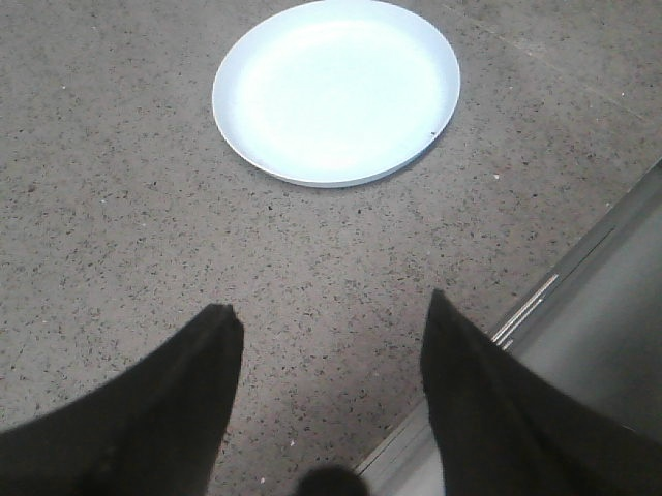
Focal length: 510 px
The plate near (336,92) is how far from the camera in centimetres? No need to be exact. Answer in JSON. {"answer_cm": 39}
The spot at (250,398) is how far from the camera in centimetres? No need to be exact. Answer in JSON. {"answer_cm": 29}
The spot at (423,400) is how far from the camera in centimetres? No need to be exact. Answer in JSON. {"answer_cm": 28}
